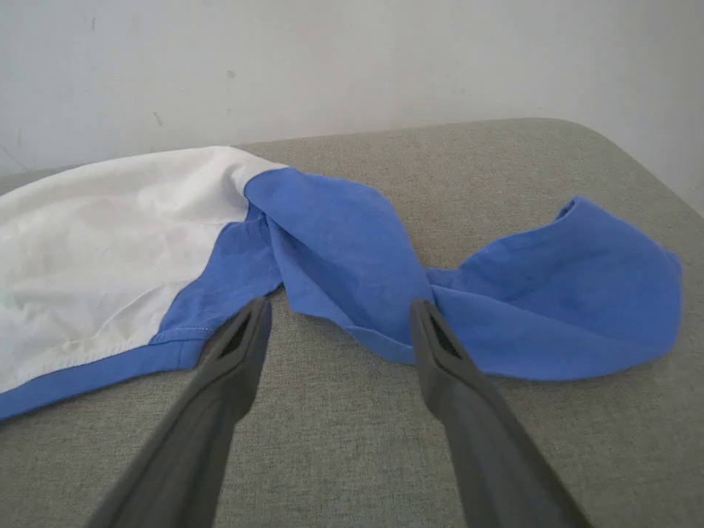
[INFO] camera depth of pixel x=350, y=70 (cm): 49.4
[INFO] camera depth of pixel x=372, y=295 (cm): 19.8
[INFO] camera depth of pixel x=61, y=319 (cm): 21.3
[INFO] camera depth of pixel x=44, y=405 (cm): 18.6
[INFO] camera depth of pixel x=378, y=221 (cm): 22.2
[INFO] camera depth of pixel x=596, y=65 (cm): 49.7
